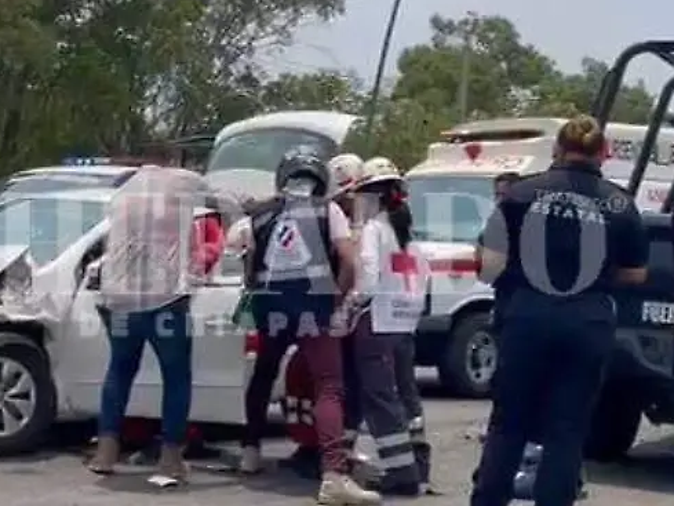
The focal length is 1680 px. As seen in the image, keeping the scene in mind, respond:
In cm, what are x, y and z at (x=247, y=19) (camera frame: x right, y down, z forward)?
(-209, -543, 3921)

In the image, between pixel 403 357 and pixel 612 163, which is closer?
pixel 403 357

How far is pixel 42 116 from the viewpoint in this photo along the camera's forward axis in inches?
1454

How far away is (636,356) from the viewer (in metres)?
8.67

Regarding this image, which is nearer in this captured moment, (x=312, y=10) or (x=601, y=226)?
(x=601, y=226)

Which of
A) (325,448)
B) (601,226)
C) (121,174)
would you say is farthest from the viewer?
(121,174)

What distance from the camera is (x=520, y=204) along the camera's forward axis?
6661 millimetres

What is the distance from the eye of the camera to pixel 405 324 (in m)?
8.26

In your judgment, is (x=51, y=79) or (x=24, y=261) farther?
(x=51, y=79)

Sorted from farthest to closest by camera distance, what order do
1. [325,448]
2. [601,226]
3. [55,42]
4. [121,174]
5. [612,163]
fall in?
[55,42] > [612,163] > [121,174] > [325,448] > [601,226]

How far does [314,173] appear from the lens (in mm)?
8109

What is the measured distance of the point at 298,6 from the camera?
39155 millimetres

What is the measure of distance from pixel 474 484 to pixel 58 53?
29.6 m

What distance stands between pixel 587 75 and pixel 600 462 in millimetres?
58545

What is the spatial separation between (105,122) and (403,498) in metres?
29.5

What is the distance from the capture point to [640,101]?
54.4ft

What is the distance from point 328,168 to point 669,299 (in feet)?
6.03

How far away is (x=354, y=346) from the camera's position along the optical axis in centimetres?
810

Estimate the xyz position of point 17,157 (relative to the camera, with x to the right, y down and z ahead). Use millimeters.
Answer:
(-7216, -2154, 37589)

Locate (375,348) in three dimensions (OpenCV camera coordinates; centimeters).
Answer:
(18, 46, 809)

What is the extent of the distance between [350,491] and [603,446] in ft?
7.92

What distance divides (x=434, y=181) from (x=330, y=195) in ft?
21.0

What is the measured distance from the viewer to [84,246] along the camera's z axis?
8.99 meters
